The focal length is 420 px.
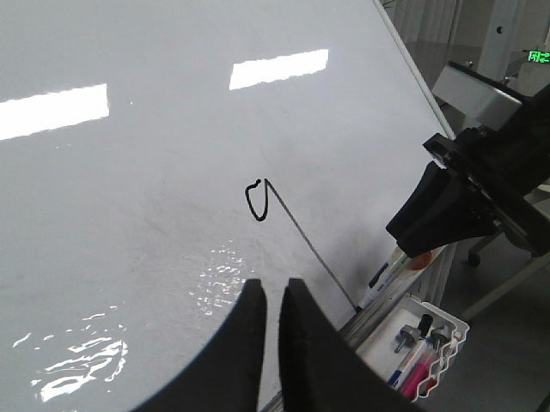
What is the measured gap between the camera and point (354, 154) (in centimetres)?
49.8

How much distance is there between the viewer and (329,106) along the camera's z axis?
50.1cm

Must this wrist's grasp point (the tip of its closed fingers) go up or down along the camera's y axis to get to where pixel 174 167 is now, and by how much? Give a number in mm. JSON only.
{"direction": "up", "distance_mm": 50}

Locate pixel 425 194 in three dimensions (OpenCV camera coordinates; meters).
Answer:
(0.127, 0.005, 0.358)

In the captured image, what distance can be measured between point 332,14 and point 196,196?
362 mm

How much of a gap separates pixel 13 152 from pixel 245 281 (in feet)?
0.611

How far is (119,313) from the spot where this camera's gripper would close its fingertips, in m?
0.193

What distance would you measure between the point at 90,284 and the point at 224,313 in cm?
9.9

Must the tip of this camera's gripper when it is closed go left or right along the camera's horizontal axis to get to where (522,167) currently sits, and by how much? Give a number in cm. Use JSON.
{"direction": "right", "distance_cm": 18.0}

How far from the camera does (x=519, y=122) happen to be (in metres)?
0.315

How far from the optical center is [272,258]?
0.368 metres

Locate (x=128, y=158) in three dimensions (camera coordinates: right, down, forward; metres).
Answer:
(-0.109, -0.023, 0.315)

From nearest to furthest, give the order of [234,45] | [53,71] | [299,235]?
[53,71], [299,235], [234,45]

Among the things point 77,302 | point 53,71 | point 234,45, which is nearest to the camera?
point 77,302

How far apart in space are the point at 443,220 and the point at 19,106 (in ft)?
1.047

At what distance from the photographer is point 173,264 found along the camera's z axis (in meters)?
0.308

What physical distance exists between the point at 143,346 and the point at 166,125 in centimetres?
16.9

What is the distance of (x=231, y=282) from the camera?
333mm

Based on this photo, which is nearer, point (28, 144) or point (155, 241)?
point (28, 144)

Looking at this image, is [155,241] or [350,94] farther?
[350,94]

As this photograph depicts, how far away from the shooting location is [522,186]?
315 millimetres

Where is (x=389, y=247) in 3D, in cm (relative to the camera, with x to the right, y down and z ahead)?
(12.8, 6.6, 47.6)

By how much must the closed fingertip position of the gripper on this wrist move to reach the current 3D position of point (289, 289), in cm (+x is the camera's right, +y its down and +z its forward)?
(0.4, -0.8, -1.1)

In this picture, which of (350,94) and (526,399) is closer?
(350,94)

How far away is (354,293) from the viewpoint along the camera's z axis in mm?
414

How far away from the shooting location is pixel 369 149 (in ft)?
1.715

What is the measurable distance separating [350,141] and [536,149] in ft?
0.722
